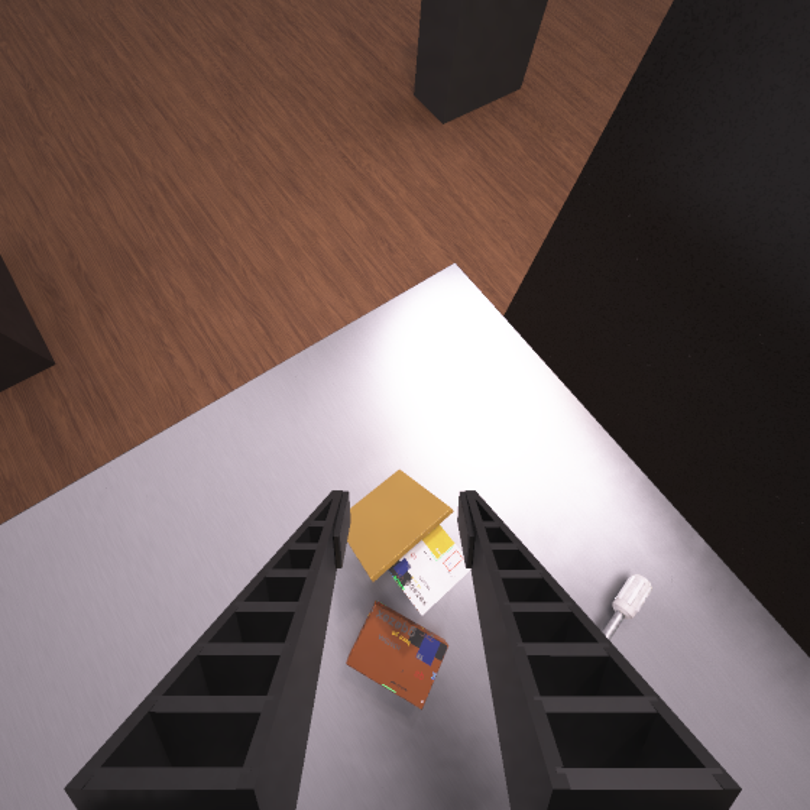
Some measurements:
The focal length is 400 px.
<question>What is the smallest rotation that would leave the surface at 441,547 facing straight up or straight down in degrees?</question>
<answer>about 0°</answer>
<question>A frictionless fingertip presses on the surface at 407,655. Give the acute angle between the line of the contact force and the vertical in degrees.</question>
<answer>about 0°</answer>
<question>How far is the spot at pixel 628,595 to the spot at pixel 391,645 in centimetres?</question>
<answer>about 23.9 centimeters</answer>
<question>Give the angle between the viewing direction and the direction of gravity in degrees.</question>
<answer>about 20°</answer>
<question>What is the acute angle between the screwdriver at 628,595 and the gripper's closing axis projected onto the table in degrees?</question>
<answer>about 47°</answer>
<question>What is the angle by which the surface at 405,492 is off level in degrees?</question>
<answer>about 53°</answer>
